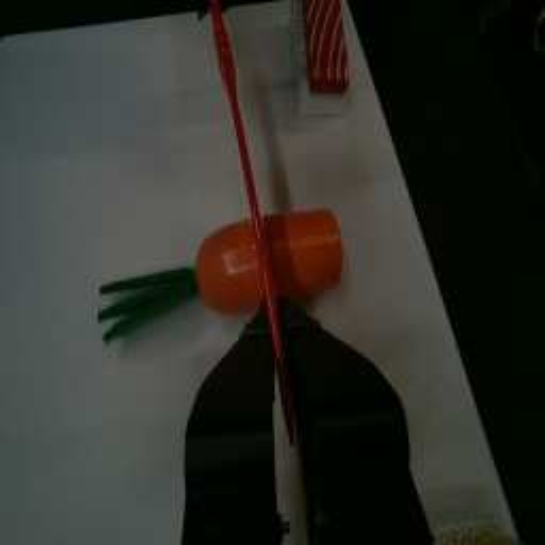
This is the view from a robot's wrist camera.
[request] Depth reading at pixel [437, 426]?
[reply] Approximately 18.3 cm
[request] is the camera less than 10 cm away from pixel [226, 482]
[reply] Yes
[request] Pixel [205, 456] and pixel [158, 516]: which one is nearer to the camera?
[reply] Pixel [205, 456]
[request] Tell me the distance between the camera and pixel [252, 458].
[reply] Approximately 7.0 cm
[request] Between pixel [252, 458] and pixel [226, 482], how far is it?
[reply] Approximately 0.6 cm
[request] how far pixel [158, 516] from pixel [437, 426]
[reply] Approximately 15.1 cm
